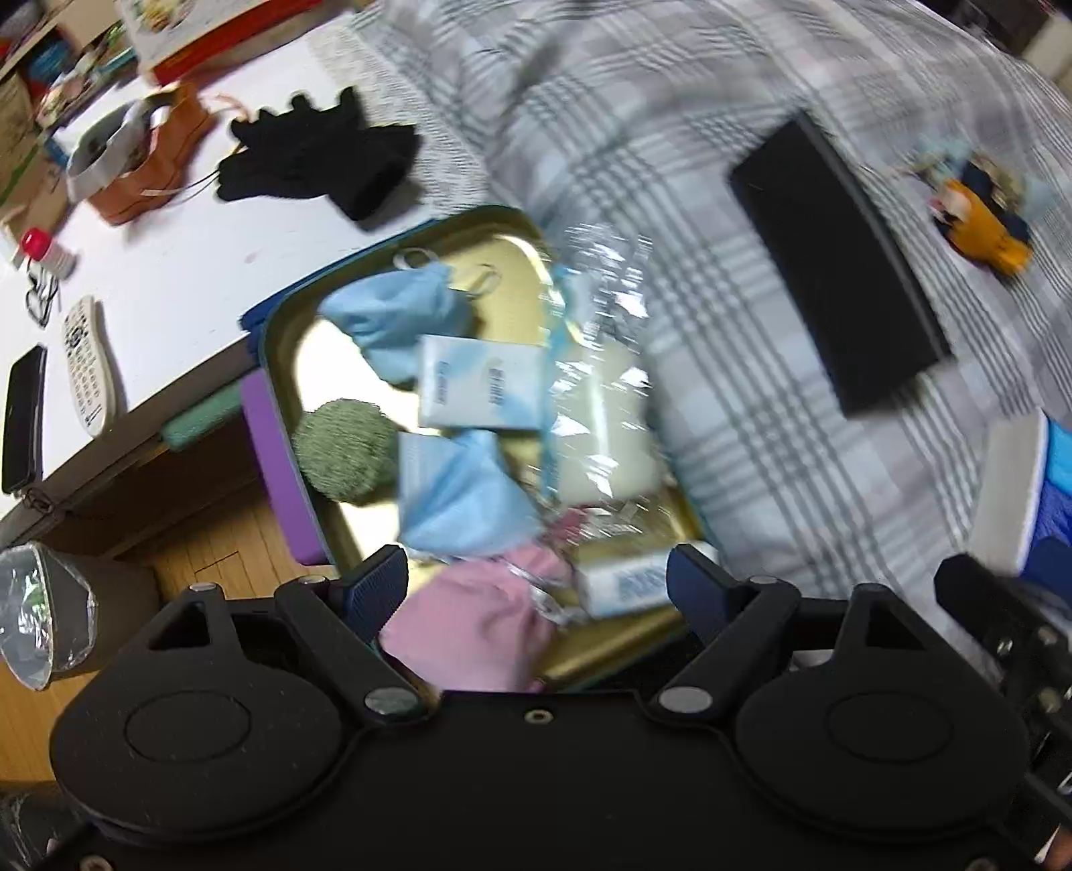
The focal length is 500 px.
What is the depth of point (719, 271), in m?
0.255
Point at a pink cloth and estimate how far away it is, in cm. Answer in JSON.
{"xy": [470, 624], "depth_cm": 23.6}
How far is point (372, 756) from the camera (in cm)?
5.0
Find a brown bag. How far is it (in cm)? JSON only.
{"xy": [161, 161], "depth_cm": 33.9}
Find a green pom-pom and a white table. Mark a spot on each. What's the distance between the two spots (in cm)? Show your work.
Green pom-pom: pixel (346, 449), depth ≈ 25.7 cm
White table: pixel (181, 282), depth ≈ 34.8 cm
Difference in the image plane ≈ 26.1 cm
Depth difference = 34.8 - 25.7 = 9.1 cm
Straight-line distance = √(difference in the image plane² + depth difference²) = √(26.1² + 9.1²) = 27.6 cm
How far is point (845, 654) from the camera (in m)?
0.065
